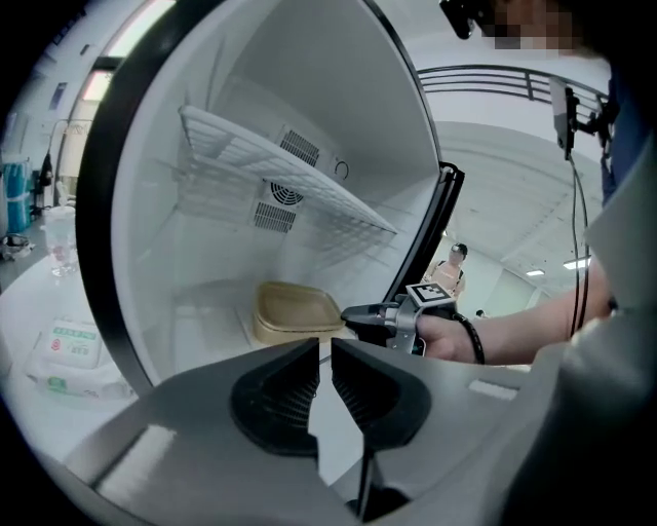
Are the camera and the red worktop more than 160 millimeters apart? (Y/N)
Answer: no red worktop visible
From this vantage point, how far off is point <337, 317> in mm?
Answer: roughly 280 millimeters
Under 160 millimeters from the camera, the tan lidded container? (Y/N)
Answer: N
